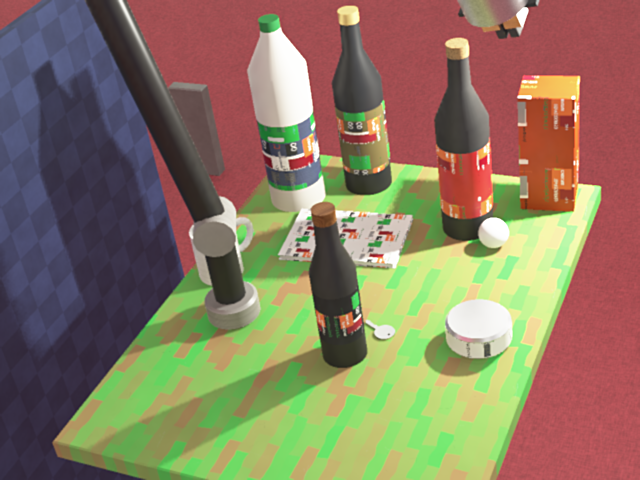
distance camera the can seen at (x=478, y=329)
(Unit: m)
1.38m
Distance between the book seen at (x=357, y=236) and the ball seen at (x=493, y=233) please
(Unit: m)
0.21m
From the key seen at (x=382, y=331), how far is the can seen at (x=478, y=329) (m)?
0.14m
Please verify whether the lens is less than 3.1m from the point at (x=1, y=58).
yes
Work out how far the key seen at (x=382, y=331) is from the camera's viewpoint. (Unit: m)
1.45m
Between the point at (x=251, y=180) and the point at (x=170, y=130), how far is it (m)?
2.05m
